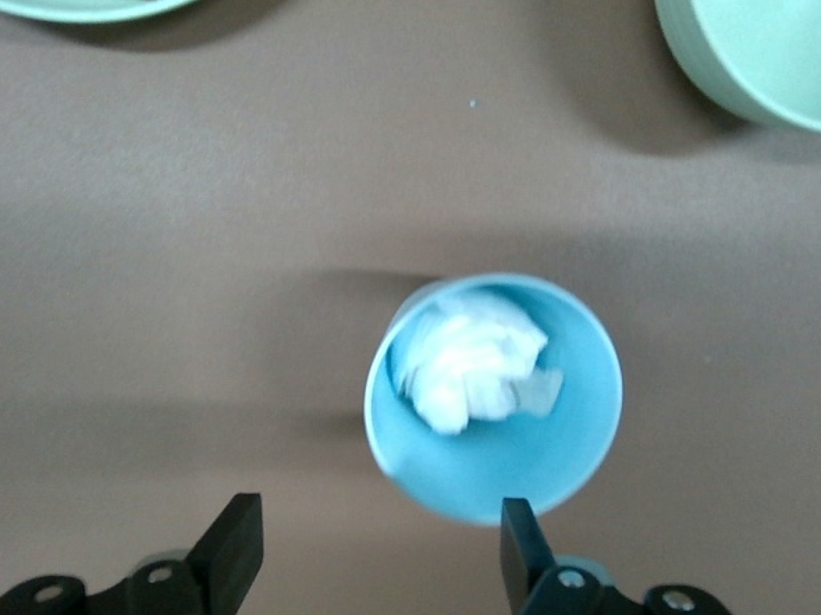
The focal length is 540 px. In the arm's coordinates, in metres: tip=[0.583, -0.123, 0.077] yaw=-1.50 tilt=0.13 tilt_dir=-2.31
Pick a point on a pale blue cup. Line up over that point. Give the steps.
Pale blue cup: pixel (532, 458)
Where the gripper would land: (376, 436)
Offset right in the image ≈ 0.055 m
Offset up in the image ≈ 0.012 m, after correcting for the viewing angle (in raw pixels, the point is below the landing spot)
Image right, in the arm's axes = (cos(yaw), sin(yaw)) = (cos(-1.50), sin(-1.50)) = (0.071, -0.997)
Image up, in the arm's axes = (-sin(yaw), cos(yaw)) = (0.997, 0.071)
Move = offset right × image right + offset up × image up = 0.055 × (0.071, -0.997) + 0.012 × (0.997, 0.071) = (0.016, -0.054) m
New position = tip + move = (0.583, -0.123) + (0.016, -0.054) = (0.599, -0.177) m
Distance to move = √(0.016² + (-0.054)²) = 0.056 m
Already lined up (within 0.02 m)? 0.056 ≥ 0.02, so no
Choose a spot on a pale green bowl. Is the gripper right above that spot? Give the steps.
Pale green bowl: pixel (770, 56)
Where the gripper would land: (376, 436)
Offset right in the image ≈ 0.161 m
Offset up in the image ≈ 0.159 m
Image right, in the arm's axes = (cos(yaw), sin(yaw)) = (cos(-1.50), sin(-1.50)) = (0.071, -0.997)
Image up, in the arm's axes = (-sin(yaw), cos(yaw)) = (0.997, 0.071)
Move = offset right × image right + offset up × image up = 0.161 × (0.071, -0.997) + 0.159 × (0.997, 0.071) = (0.170, -0.149) m
New position = tip + move = (0.583, -0.123) + (0.170, -0.149) = (0.753, -0.272) m
Distance to move = √(0.170² + (-0.149)²) = 0.226 m
Lined up (within 0.02 m)? 0.226 ≥ 0.02, so no
